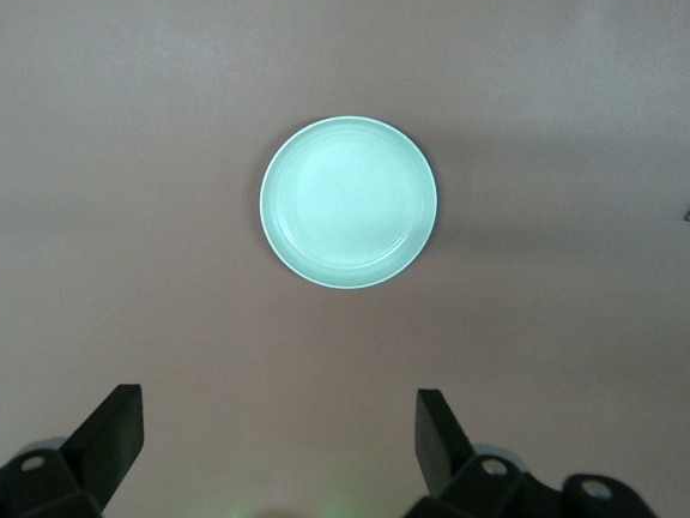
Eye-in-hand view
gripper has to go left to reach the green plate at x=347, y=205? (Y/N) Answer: N
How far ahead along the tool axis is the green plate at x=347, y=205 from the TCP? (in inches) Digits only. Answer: 15.5
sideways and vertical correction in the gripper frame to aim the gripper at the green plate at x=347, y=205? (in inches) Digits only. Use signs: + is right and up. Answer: [2.1, 2.5]
